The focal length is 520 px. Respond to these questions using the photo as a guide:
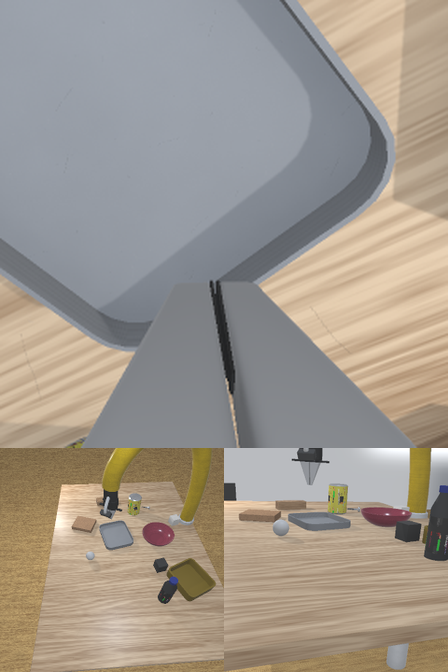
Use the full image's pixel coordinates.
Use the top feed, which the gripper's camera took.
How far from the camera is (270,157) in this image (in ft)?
0.705

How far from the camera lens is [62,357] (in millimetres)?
265

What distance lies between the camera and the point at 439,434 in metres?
0.332

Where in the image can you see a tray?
(86, 66)

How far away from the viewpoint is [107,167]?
0.680 ft

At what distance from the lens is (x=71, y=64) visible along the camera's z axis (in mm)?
184

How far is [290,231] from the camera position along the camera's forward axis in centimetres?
23.3

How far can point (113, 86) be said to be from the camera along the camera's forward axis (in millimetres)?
190

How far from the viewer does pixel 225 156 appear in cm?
21.2
